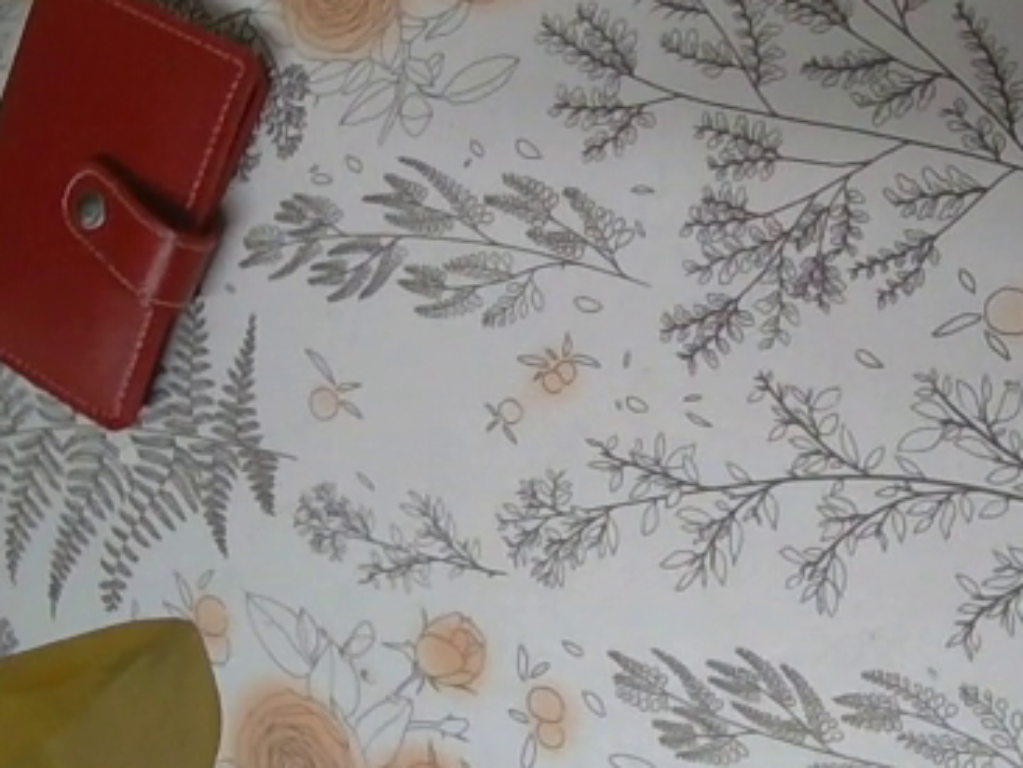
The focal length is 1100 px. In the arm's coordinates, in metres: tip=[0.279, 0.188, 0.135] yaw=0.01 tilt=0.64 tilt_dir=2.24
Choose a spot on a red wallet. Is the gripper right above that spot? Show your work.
Red wallet: at (88, 233)
Going straight down, the gripper lands at: (936, 468)
Offset right in the image ≈ -0.200 m
Offset up in the image ≈ 0.051 m
Image right, in the arm's axes = (cos(yaw), sin(yaw)) = (cos(0.01), sin(0.01)) = (1.000, 0.010)
Image up, in the arm's axes = (-sin(yaw), cos(yaw)) = (-0.010, 1.000)
Move = offset right × image right + offset up × image up = -0.200 × (1.000, 0.010) + 0.051 × (-0.010, 1.000) = (-0.201, 0.049) m
New position = tip + move = (0.279, 0.188) + (-0.201, 0.049) = (0.078, 0.237) m
Distance to move = √((-0.201)² + 0.049²) = 0.207 m
Lined up (within 0.02 m)? 0.207 ≥ 0.02, so no
